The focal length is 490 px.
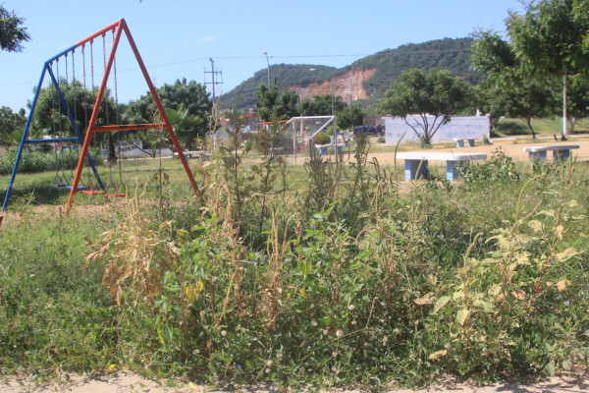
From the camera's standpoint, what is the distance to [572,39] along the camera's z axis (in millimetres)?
11703

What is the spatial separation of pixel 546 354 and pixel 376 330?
2.94 feet

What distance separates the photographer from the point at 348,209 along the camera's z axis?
414cm

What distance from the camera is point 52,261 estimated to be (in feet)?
11.6

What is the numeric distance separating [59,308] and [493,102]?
159 feet

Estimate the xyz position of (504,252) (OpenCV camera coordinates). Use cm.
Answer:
(114, 31, 266)

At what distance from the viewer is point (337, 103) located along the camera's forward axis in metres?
69.6

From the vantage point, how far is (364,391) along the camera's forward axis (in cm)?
244

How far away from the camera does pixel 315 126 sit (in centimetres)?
2481

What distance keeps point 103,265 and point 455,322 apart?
236cm

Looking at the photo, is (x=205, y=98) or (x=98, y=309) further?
(x=205, y=98)

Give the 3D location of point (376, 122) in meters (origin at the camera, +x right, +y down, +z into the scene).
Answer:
(12.42, -11.23, 74.12)

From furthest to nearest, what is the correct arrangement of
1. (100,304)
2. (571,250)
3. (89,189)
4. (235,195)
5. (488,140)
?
(488,140) → (89,189) → (235,195) → (100,304) → (571,250)

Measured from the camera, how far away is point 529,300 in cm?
274

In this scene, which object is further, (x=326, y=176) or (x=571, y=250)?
(x=326, y=176)

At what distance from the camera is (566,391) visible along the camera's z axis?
7.88ft

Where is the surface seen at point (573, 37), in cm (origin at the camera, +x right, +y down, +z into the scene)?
(668, -379, 1170)

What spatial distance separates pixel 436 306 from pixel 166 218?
99.8 inches

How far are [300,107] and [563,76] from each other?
1952 inches

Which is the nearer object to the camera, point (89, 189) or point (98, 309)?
point (98, 309)

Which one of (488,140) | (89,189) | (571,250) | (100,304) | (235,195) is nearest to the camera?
(571,250)

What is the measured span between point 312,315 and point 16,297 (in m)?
1.99

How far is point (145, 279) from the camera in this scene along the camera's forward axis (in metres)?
2.57
